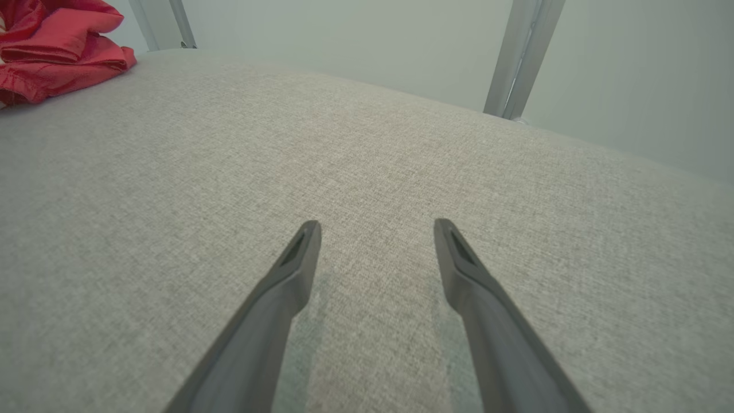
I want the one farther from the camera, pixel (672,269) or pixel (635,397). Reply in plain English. Looks like pixel (672,269).
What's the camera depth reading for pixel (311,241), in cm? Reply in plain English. 9.5 centimeters, roughly.
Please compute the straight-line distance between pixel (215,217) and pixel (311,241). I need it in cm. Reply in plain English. I'd say 8.1 centimeters.
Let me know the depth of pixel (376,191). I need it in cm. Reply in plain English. 16.4 centimeters from the camera.
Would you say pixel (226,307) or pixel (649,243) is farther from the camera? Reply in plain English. I'd go with pixel (649,243).
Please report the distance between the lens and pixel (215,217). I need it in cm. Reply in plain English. Maybe 14.8 centimeters.
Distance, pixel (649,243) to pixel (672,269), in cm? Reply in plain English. About 1.6 centimeters.
